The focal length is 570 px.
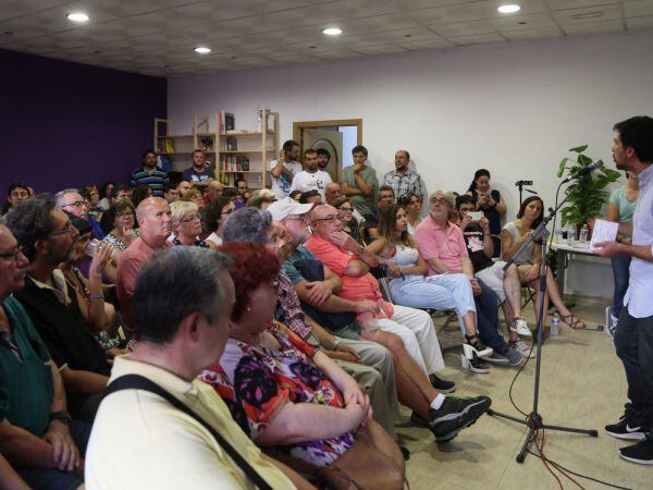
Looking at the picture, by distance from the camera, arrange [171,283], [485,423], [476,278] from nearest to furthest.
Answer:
[171,283] < [485,423] < [476,278]

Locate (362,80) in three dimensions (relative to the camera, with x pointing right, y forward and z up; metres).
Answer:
(0.53, 8.27, 2.39)

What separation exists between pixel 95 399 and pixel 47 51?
24.3 feet

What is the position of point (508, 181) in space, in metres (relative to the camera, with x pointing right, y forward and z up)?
(2.33, 7.36, 0.81)

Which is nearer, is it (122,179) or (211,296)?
(211,296)

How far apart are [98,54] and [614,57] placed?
6760 mm

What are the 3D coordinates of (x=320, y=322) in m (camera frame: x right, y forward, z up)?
(-0.03, 3.03, -0.41)

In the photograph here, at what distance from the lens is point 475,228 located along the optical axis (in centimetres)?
519

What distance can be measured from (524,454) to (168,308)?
2311mm

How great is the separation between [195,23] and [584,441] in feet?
18.1

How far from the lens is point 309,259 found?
10.5 ft

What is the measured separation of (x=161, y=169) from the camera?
9.73 meters

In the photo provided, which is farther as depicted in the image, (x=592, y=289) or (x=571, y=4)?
(x=592, y=289)

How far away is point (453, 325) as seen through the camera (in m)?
5.25

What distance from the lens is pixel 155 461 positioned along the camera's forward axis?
91 centimetres

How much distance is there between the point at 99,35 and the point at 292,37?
2.35 metres

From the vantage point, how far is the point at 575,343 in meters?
4.90

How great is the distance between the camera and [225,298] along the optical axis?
1.20m

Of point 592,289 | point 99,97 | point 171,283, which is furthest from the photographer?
point 99,97

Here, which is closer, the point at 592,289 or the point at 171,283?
the point at 171,283

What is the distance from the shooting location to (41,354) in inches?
70.9

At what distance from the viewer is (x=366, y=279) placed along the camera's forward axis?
347cm

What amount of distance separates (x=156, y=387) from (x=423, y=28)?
627cm
